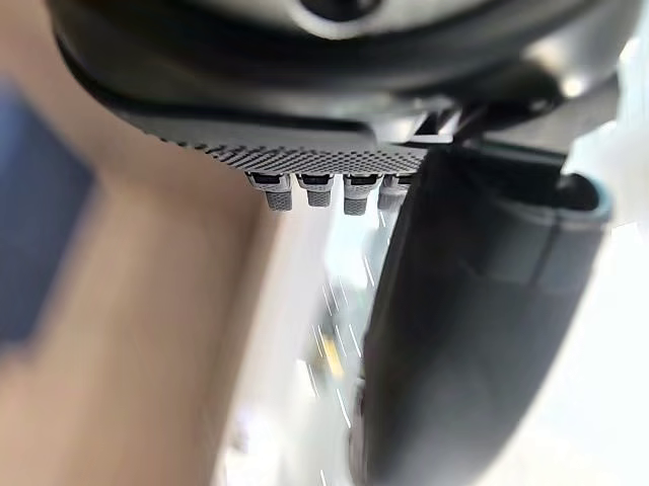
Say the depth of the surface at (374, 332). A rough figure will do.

about 6 centimetres

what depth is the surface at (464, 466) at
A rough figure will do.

about 6 centimetres

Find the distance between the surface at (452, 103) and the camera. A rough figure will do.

about 5 centimetres

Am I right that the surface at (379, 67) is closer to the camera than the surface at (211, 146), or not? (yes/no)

yes

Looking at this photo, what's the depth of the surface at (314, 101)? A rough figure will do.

about 5 centimetres

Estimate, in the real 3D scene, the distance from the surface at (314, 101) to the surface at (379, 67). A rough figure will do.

about 1 centimetre

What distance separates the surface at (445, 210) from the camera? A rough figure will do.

about 5 centimetres

